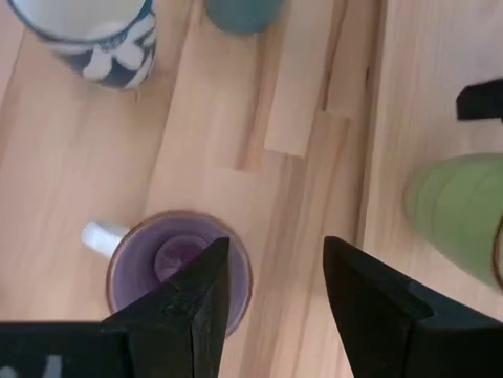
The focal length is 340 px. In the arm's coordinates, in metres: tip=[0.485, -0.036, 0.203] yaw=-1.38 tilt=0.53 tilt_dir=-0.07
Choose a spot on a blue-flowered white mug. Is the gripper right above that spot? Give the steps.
Blue-flowered white mug: at (99, 32)
Where the gripper would land: (227, 246)
Gap right in the picture ~ -0.089 m
Gap up in the picture ~ 0.127 m
Picture right, in the arm's axes = (cos(yaw), sin(yaw)) = (cos(-1.38), sin(-1.38)) = (0.190, -0.982)
Picture up, in the arm's axes = (-sin(yaw), cos(yaw)) = (0.982, 0.190)
Move = gap right * picture right + gap up * picture up = -0.089 * (0.190, -0.982) + 0.127 * (0.982, 0.190) = (0.108, 0.112) m
Target = tip + move = (0.485, -0.036) + (0.108, 0.112) = (0.593, 0.076) m
Distance to move = sqrt(0.108**2 + 0.112**2) = 0.156 m
Lined up (within 0.02 m)? 0.156 >= 0.02, so no
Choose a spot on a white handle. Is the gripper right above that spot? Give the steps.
White handle: at (103, 234)
Where the gripper would land: (227, 246)
Gap right in the picture ~ -0.086 m
Gap up in the picture ~ 0.007 m
Picture right, in the arm's axes = (cos(yaw), sin(yaw)) = (cos(-1.38), sin(-1.38)) = (0.190, -0.982)
Picture up, in the arm's axes = (-sin(yaw), cos(yaw)) = (0.982, 0.190)
Move = gap right * picture right + gap up * picture up = -0.086 * (0.190, -0.982) + 0.007 * (0.982, 0.190) = (-0.009, 0.086) m
Target = tip + move = (0.485, -0.036) + (-0.009, 0.086) = (0.476, 0.050) m
Distance to move = sqrt((-0.009)**2 + 0.086**2) = 0.086 m
Lined up (within 0.02 m)? 0.086 >= 0.02, so no
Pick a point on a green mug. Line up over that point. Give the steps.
Green mug: at (497, 205)
Where the gripper would land: (227, 246)
Gap right in the picture ~ 0.141 m
Gap up in the picture ~ 0.024 m
Picture right, in the arm's axes = (cos(yaw), sin(yaw)) = (cos(-1.38), sin(-1.38)) = (0.190, -0.982)
Picture up, in the arm's axes = (-sin(yaw), cos(yaw)) = (0.982, 0.190)
Move = gap right * picture right + gap up * picture up = 0.141 * (0.190, -0.982) + 0.024 * (0.982, 0.190) = (0.050, -0.134) m
Target = tip + move = (0.485, -0.036) + (0.050, -0.134) = (0.535, -0.170) m
Distance to move = sqrt(0.050**2 + (-0.134)**2) = 0.143 m
Lined up to begin with (within 0.02 m)? 0.143 >= 0.02, so no
